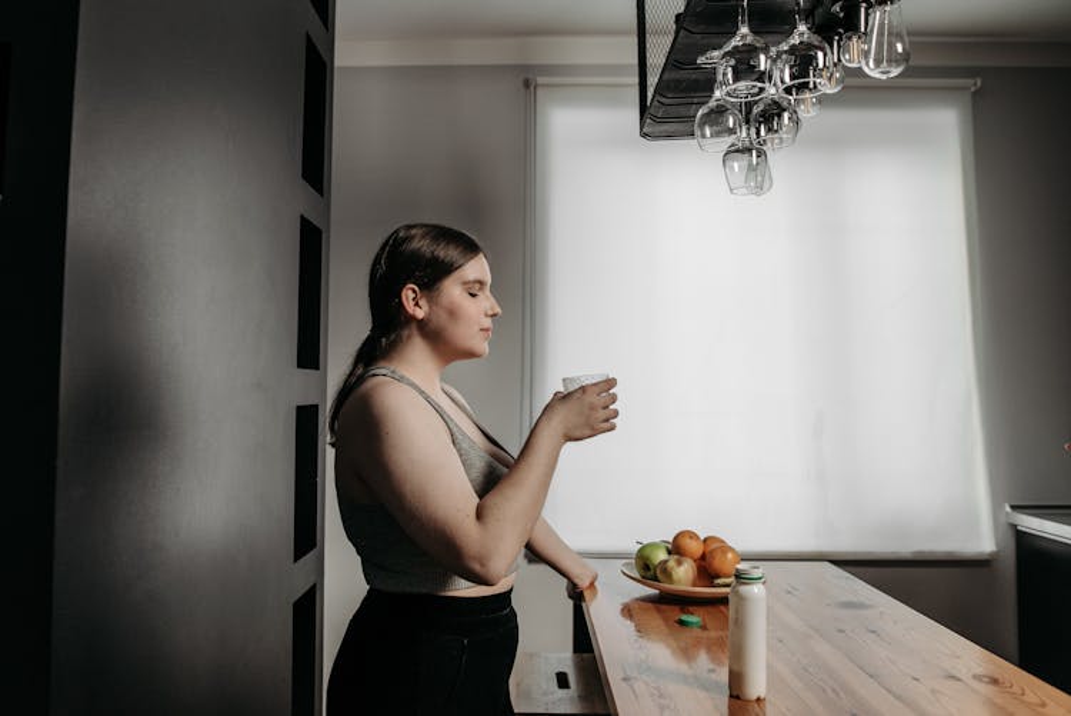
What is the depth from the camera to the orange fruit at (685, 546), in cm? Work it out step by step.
Edges: (670, 545), (703, 545)
Real span across the line of sight ≈ 7.7 cm
Span in the image = 703 - 670 = 33 px
Focal length ≈ 760 px
Depth = focal length × real span / span in the image = 760 × 7.7 / 33 = 177.3 cm
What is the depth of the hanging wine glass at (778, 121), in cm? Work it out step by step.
Edges: (775, 92), (775, 149)
Real span across the line of sight ≈ 11.1 cm
Span in the image = 149 - 92 = 57 px
Depth = focal length × real span / span in the image = 760 × 11.1 / 57 = 148.0 cm
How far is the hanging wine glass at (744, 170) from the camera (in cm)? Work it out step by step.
Edges: (747, 136), (747, 196)
Real span across the line of sight ≈ 12.6 cm
Span in the image = 196 - 136 = 60 px
Depth = focal length × real span / span in the image = 760 × 12.6 / 60 = 159.6 cm
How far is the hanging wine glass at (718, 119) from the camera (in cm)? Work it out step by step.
Edges: (717, 94), (717, 151)
Real span across the line of sight ≈ 11.2 cm
Span in the image = 151 - 94 = 57 px
Depth = focal length × real span / span in the image = 760 × 11.2 / 57 = 149.3 cm
